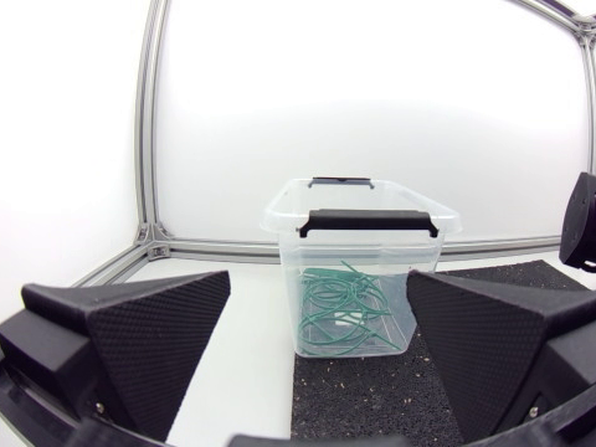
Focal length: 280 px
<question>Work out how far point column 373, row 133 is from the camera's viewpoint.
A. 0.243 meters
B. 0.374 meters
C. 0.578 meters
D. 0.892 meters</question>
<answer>C. 0.578 meters</answer>
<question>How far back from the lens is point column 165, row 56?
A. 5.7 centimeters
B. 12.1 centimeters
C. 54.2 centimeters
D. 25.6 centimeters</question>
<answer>C. 54.2 centimeters</answer>
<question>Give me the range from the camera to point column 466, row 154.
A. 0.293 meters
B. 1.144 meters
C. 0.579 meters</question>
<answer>C. 0.579 meters</answer>
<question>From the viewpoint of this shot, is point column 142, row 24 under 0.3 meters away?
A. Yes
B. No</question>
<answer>B. No</answer>
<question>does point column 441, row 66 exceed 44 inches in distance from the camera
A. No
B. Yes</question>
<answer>A. No</answer>
